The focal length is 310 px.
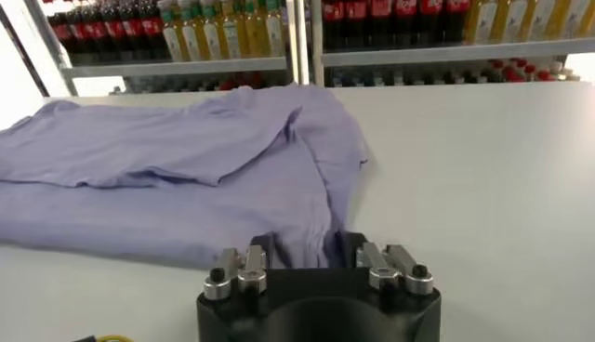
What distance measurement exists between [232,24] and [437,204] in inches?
37.29

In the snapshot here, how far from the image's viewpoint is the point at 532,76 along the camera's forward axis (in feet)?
3.24

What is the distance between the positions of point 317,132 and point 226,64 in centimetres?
78.7

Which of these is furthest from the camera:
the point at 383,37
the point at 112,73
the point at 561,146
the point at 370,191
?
the point at 112,73

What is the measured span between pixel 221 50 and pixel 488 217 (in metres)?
1.01

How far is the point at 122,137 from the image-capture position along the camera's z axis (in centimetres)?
43.2

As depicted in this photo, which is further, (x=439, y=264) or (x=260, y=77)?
(x=260, y=77)

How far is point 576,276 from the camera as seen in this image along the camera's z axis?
205mm

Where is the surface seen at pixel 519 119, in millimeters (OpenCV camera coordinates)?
(273, -69, 383)

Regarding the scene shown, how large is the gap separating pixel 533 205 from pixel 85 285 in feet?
1.20

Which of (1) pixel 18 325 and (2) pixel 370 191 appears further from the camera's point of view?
(2) pixel 370 191

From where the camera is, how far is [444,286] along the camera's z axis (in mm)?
206

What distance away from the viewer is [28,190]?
1.117ft

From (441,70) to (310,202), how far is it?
110.7 cm

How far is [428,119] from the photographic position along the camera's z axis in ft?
1.32

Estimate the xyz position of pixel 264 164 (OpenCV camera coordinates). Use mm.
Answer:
(-39, -10, 336)

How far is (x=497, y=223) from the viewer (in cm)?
24.8

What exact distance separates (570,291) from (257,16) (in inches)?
40.18

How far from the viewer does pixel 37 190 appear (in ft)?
1.12

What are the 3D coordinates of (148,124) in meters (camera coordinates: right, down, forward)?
(-0.230, -0.076, 0.464)

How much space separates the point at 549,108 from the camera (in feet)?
1.31

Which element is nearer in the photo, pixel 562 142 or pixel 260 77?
pixel 562 142

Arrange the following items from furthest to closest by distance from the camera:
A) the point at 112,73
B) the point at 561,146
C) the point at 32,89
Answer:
the point at 32,89 > the point at 112,73 > the point at 561,146
